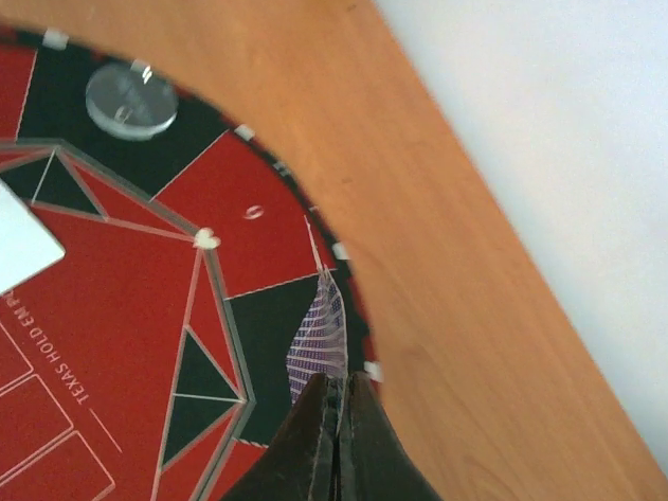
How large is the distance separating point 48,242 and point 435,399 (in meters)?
0.289

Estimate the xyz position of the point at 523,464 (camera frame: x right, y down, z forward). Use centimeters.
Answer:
(15.3, 17.2, 33.1)

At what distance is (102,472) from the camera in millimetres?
216

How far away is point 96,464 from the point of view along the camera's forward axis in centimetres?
21.6

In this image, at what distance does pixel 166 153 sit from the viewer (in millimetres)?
308

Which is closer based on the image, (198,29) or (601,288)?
(198,29)

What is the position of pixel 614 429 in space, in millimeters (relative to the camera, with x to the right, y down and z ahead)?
(267, 170, 390)

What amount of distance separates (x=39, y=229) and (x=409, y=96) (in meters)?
0.377

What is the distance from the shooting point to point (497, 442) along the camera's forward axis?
0.329m

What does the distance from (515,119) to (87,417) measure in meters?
0.446

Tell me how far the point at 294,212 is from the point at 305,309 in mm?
81

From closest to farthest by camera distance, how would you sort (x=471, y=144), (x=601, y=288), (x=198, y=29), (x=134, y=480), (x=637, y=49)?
(x=134, y=480), (x=637, y=49), (x=198, y=29), (x=601, y=288), (x=471, y=144)

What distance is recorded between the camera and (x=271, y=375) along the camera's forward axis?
0.897 feet

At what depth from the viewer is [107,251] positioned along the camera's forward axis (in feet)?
0.859

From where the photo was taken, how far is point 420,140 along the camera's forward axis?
0.442 m

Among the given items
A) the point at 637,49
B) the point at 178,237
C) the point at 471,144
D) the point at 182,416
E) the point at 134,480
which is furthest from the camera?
the point at 471,144

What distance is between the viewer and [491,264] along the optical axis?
411 mm

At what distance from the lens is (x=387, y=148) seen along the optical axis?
416 millimetres

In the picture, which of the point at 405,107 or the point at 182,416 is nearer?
the point at 182,416

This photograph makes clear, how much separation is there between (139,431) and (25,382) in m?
0.064

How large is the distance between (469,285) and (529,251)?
122 mm

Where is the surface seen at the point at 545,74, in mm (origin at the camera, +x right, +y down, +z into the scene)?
(203, -168, 392)

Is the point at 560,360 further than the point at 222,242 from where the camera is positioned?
Yes
